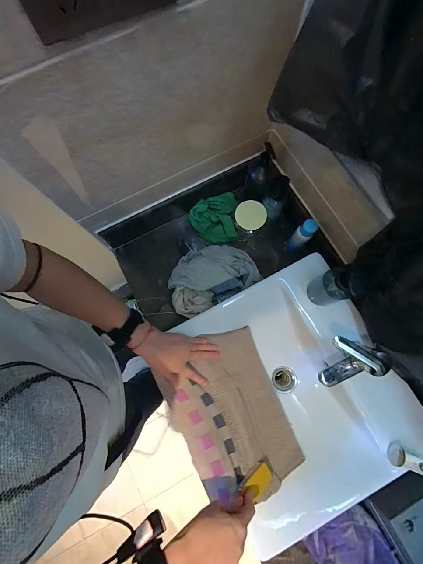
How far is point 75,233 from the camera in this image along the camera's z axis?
1.974 feet

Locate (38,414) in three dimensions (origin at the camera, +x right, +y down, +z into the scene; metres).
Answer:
(-0.150, 0.114, 0.219)

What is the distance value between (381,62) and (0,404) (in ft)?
1.66

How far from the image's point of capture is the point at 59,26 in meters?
0.27

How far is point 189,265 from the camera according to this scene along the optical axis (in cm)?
66.5

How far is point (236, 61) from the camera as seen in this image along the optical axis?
1.409 feet

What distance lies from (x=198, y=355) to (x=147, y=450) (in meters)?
1.06

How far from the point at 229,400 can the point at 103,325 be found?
1.093 ft

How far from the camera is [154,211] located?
701 mm

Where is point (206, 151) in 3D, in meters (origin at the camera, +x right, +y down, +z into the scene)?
(-0.014, -0.314, 0.605)

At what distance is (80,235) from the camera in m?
0.61

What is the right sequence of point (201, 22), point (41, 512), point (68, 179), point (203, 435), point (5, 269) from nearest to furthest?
point (41, 512)
point (5, 269)
point (201, 22)
point (68, 179)
point (203, 435)

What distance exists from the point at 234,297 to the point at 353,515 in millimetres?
561

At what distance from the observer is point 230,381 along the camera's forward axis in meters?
0.59

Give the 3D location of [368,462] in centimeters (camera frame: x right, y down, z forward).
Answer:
(31.7, 36.6, 52.2)

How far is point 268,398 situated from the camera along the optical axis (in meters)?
0.62

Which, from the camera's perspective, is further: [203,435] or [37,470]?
[203,435]

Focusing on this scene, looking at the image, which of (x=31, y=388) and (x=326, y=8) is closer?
(x=31, y=388)

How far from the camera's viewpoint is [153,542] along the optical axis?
14.98 inches

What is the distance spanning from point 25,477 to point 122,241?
2.023 ft

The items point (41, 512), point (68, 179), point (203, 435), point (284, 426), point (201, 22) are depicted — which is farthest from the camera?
point (284, 426)

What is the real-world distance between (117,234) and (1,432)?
1.889 feet
